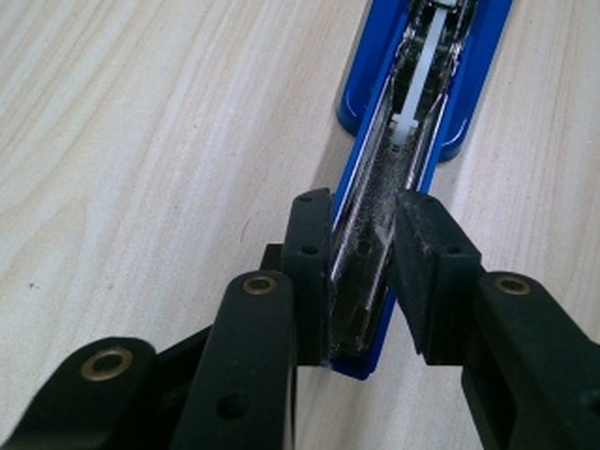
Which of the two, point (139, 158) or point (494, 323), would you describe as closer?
point (494, 323)

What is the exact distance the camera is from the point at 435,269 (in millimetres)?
72

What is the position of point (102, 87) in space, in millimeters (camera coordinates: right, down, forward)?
(-76, -53, 164)

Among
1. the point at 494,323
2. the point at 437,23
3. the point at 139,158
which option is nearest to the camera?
the point at 494,323

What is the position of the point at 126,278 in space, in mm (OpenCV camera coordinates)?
(-58, 18, 143)

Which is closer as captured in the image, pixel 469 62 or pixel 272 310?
pixel 272 310

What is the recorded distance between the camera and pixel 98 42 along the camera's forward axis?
0.170 meters

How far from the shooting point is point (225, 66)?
0.166m

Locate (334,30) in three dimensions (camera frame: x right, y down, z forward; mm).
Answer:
(15, -82, 170)

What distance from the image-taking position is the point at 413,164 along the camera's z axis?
106 mm

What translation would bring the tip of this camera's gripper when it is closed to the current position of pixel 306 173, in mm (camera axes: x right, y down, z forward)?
(-17, -21, 42)

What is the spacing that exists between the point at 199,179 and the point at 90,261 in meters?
0.046

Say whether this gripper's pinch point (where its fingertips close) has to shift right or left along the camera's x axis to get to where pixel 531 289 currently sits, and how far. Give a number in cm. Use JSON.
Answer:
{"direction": "right", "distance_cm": 2.1}

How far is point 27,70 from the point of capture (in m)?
0.167

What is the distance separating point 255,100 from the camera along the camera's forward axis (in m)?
0.161

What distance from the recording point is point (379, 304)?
9.2 centimetres

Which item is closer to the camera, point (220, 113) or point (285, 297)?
point (285, 297)

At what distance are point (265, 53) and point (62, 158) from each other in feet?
0.283

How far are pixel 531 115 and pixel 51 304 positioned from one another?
191mm

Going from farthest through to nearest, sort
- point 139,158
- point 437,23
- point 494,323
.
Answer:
point 139,158 > point 437,23 > point 494,323

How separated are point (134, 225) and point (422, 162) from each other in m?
0.101

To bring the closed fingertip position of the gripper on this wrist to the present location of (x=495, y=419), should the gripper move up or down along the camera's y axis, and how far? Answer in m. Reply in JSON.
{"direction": "down", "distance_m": 0.030}

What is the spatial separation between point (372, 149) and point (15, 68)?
0.483 ft

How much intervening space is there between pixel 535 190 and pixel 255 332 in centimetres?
13.3

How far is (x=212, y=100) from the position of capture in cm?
16.2

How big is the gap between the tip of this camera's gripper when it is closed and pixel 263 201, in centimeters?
5.2

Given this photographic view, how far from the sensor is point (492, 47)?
156 millimetres
